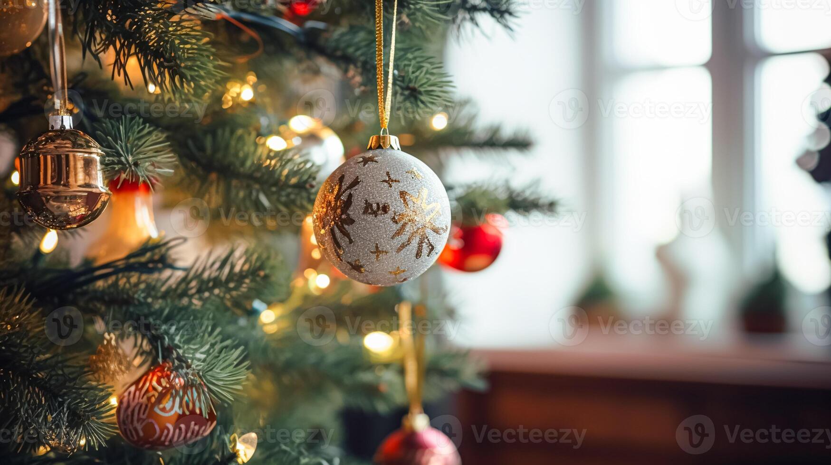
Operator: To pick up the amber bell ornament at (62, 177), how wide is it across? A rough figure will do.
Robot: 3 in
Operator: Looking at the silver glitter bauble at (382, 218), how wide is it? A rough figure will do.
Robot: 3 in
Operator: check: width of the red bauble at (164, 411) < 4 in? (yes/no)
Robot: yes
